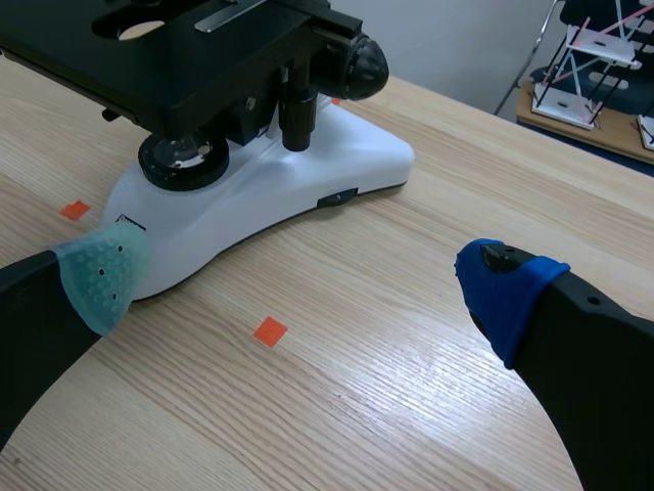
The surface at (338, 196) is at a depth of 37.6 cm.
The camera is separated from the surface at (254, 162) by 31.9 cm.
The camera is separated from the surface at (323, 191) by 36.5 cm.
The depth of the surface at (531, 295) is 8.9 cm.
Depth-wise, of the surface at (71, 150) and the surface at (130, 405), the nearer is the surface at (130, 405).
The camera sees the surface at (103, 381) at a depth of 27.6 cm.
